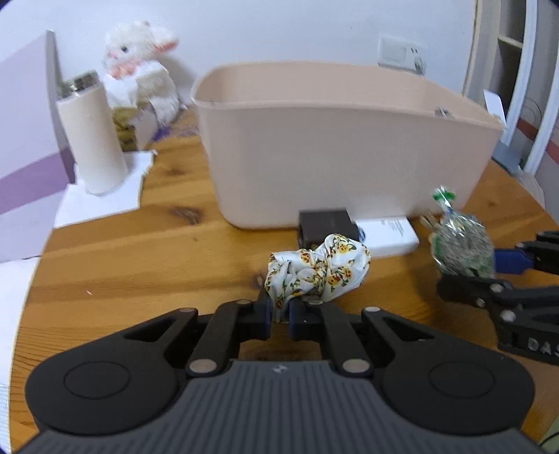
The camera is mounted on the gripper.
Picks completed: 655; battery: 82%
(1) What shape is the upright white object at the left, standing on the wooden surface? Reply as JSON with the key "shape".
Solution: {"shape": "cylinder"}
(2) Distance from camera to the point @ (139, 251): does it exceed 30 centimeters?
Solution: No
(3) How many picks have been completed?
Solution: 655 picks
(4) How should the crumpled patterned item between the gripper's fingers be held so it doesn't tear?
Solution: Gently, with a light grip.
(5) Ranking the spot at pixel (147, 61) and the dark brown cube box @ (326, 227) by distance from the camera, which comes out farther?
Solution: The spot at pixel (147, 61)
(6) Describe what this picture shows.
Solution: A black gripper holds a crumpled, patterned white item over a wooden surface, with a large pale open bin and a few small things behind it.
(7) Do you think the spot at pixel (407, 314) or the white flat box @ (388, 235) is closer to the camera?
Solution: The spot at pixel (407, 314)
